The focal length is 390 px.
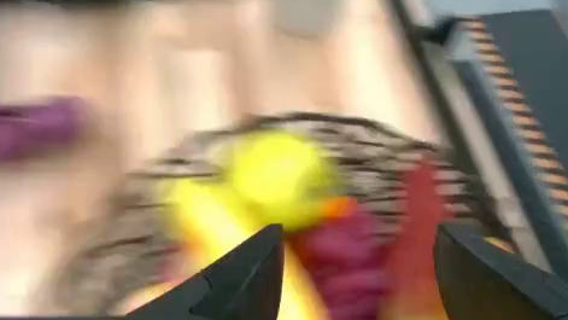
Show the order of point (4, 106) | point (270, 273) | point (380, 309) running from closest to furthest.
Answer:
1. point (270, 273)
2. point (380, 309)
3. point (4, 106)

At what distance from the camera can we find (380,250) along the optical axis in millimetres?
241

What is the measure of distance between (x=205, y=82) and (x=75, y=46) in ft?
0.505

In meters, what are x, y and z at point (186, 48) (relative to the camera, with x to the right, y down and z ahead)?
(-0.113, -0.129, 0.473)

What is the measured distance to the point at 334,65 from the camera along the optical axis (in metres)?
0.473

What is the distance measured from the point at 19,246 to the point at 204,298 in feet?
1.185

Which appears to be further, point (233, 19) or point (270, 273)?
point (233, 19)

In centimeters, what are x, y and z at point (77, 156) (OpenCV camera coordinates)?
(-19.9, -0.3, 39.8)

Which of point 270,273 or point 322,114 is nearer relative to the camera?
point 270,273

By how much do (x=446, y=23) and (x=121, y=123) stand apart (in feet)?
1.289

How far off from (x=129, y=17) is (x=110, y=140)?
6.88 inches

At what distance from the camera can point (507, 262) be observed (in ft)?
0.244

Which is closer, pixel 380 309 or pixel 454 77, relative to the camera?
pixel 380 309

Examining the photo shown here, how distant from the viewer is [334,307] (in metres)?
0.226

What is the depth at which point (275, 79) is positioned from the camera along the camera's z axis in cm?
45.8

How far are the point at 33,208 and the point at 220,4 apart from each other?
31.6cm

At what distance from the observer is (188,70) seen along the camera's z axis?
458 millimetres

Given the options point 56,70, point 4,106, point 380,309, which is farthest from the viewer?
point 56,70

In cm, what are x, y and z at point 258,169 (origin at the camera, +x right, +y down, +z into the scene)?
(-1.5, 0.6, 24.1)

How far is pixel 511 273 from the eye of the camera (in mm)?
69

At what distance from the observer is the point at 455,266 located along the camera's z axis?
8.7cm

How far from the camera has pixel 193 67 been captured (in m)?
0.461

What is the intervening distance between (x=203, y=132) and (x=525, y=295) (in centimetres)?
38.1
